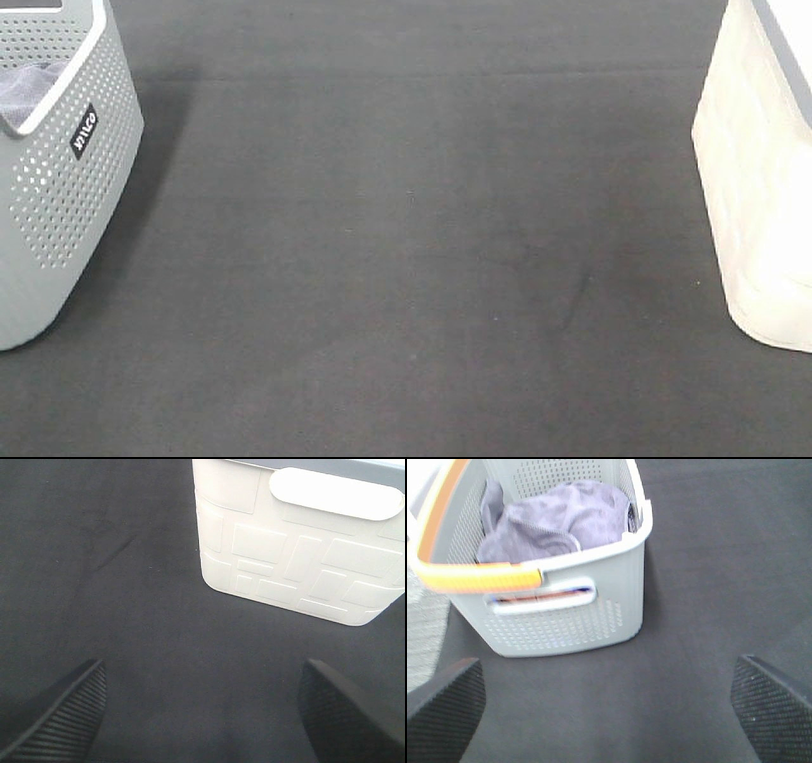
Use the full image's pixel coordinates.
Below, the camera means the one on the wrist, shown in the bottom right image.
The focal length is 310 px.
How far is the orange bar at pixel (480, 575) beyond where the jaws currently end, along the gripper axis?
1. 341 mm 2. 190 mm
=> 2
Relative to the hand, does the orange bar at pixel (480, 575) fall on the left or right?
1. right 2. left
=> 2
